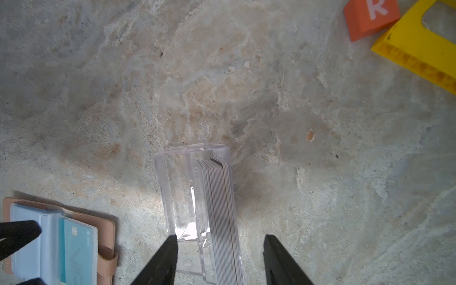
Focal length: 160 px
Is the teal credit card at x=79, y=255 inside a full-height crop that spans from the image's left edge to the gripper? yes
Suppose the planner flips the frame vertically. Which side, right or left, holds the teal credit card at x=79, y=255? left
